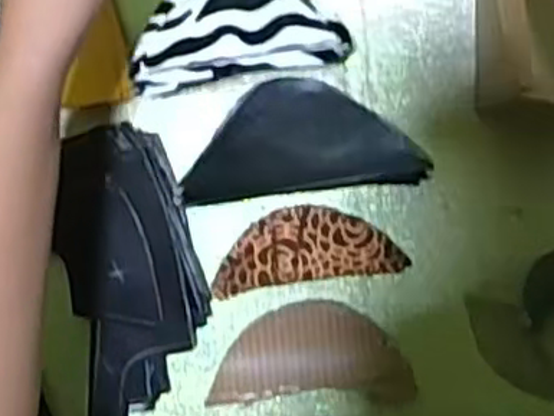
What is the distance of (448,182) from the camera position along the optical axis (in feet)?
1.856

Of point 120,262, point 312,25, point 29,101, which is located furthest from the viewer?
point 120,262

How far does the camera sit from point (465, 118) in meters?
0.562

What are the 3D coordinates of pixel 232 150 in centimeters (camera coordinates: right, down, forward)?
(-2.7, -3.5, 53.4)

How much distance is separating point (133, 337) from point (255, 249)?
0.317 ft

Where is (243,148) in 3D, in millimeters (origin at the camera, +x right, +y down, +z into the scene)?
(-20, -36, 534)

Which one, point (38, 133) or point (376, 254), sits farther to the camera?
point (376, 254)

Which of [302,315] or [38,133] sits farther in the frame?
[302,315]

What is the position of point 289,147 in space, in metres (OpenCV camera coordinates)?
(0.007, -0.036, 0.532)

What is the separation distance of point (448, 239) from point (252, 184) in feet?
0.425

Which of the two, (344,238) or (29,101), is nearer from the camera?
(29,101)

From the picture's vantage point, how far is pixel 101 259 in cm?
54.7

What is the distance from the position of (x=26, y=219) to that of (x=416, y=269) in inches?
10.97

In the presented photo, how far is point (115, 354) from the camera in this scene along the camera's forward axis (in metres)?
0.555

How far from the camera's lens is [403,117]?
568 mm

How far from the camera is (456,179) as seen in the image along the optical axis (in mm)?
566

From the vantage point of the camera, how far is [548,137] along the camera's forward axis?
0.545m

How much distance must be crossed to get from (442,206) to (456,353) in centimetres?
9.4

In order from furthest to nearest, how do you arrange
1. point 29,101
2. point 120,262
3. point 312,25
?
point 120,262 > point 312,25 > point 29,101

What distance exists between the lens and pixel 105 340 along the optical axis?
555 mm

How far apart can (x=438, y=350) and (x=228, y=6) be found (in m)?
0.254

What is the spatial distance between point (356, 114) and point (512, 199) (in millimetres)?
115

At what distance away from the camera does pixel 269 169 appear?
53.4cm
